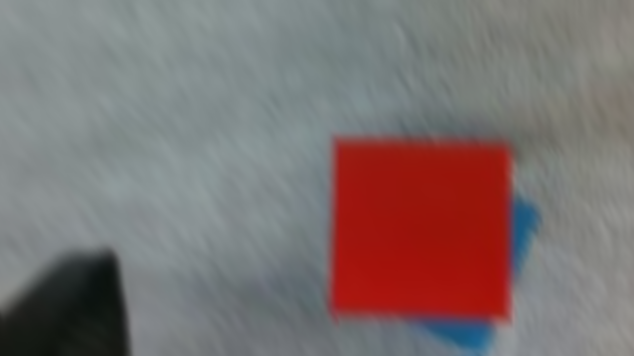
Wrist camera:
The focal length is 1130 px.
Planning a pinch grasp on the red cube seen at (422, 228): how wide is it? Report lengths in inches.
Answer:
1.5 in
